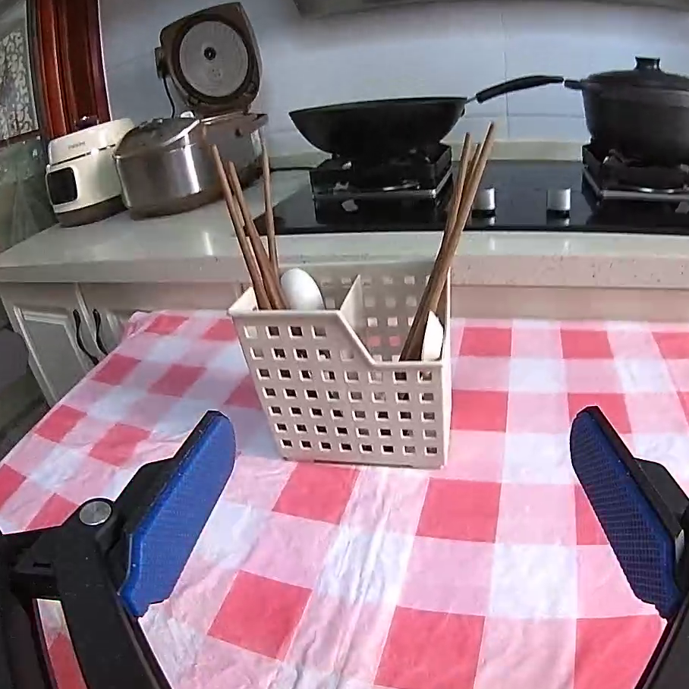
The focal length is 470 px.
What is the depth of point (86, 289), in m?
0.715
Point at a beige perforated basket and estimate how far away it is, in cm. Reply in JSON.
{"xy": [339, 400], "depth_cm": 33.4}
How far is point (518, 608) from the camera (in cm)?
23.7
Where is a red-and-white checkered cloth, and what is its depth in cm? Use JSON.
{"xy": [352, 622], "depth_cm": 23.9}
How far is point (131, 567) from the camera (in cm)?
6.2
